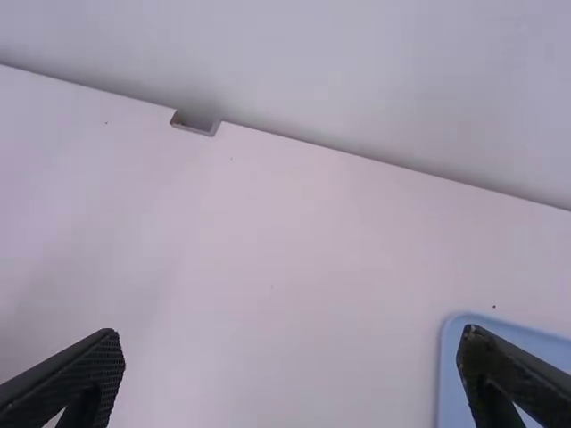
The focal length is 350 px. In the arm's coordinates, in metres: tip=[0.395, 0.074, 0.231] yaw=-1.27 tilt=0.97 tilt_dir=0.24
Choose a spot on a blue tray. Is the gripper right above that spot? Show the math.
Blue tray: pixel (551, 348)
Spot straight below the gripper: (266, 396)
Error right in the image ≈ 0.305 m
Error up in the image ≈ 0.044 m
Image right, in the arm's axes = (cos(yaw), sin(yaw)) = (cos(-1.27), sin(-1.27)) = (0.296, -0.955)
Image up, in the arm's axes = (-sin(yaw), cos(yaw)) = (0.955, 0.296)
Move = error right · image right + error up · image up = 0.305 · (0.296, -0.955) + 0.044 · (0.955, 0.296) = (0.132, -0.278) m
Target = tip + move = (0.395, 0.074) + (0.132, -0.278) = (0.527, -0.204) m
Distance to move = √(0.132² + (-0.278)²) = 0.308 m
Lined up (within 0.02 m)? 0.308 ≥ 0.02, so no
